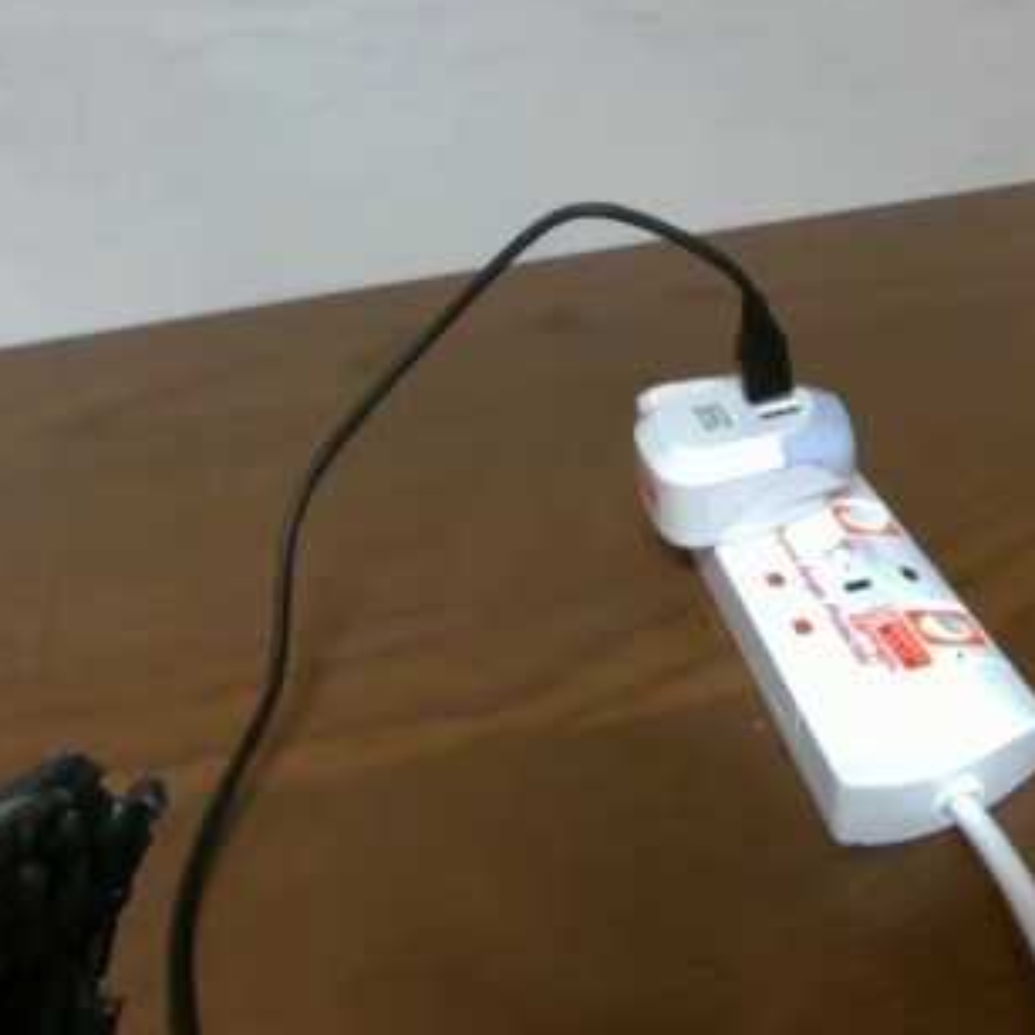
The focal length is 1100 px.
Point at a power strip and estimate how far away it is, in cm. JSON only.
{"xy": [915, 726], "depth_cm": 28.6}
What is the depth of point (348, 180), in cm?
58.5
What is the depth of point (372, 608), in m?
0.38
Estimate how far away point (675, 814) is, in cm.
29.7
